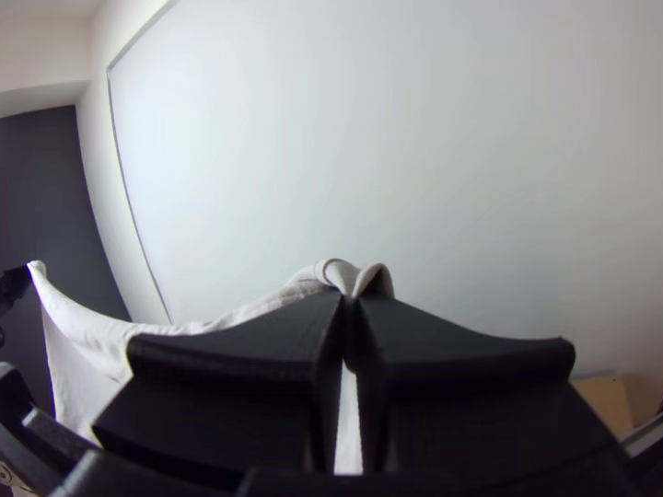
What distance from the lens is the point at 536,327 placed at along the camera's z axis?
57.2cm

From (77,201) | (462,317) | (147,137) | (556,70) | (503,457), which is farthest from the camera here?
(77,201)

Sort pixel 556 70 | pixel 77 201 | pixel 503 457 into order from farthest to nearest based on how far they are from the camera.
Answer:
1. pixel 77 201
2. pixel 556 70
3. pixel 503 457

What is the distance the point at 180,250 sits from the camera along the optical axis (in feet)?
3.317

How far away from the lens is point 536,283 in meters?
0.541

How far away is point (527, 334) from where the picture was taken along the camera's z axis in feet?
1.931

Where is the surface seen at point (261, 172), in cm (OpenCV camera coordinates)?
(-16.7, -17.8, 72.8)

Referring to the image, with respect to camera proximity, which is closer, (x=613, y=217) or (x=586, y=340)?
(x=613, y=217)

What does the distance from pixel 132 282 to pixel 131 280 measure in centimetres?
1.3

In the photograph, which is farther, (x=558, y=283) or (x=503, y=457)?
(x=558, y=283)

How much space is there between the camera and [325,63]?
1.827 ft

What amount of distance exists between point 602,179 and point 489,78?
284 mm

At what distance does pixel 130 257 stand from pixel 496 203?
149.2 cm

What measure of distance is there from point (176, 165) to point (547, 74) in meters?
0.985

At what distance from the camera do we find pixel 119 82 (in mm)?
916

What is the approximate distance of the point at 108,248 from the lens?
1.469m

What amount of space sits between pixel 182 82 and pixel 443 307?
2.998ft

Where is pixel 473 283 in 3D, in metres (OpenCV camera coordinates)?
(0.290, 0.079, 0.604)

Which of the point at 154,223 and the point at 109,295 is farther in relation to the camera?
the point at 109,295

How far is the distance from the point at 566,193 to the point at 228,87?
78.9 centimetres

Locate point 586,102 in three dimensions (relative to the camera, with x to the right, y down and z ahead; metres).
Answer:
(0.442, -0.239, 0.371)

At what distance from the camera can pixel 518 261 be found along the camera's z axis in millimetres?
544

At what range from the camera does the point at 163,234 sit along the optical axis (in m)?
1.033
